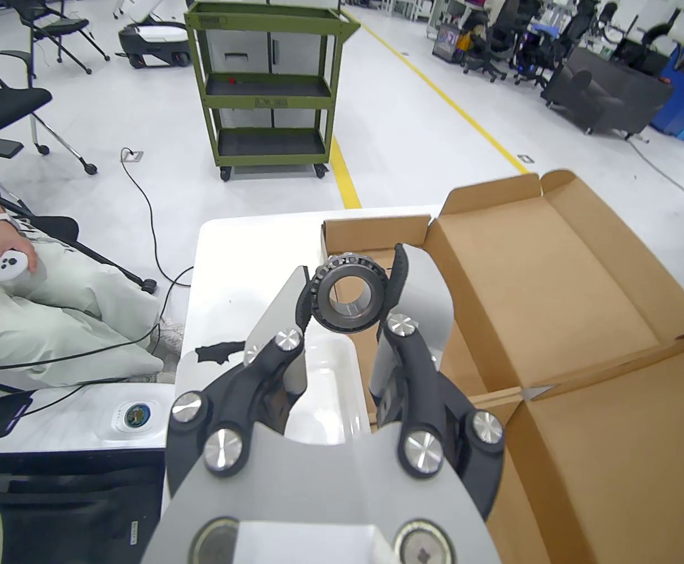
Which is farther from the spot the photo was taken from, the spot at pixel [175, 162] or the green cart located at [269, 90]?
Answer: the spot at pixel [175, 162]
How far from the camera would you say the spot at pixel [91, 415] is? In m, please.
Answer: ~0.52 meters
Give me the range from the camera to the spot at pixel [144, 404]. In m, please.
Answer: ~0.54 meters
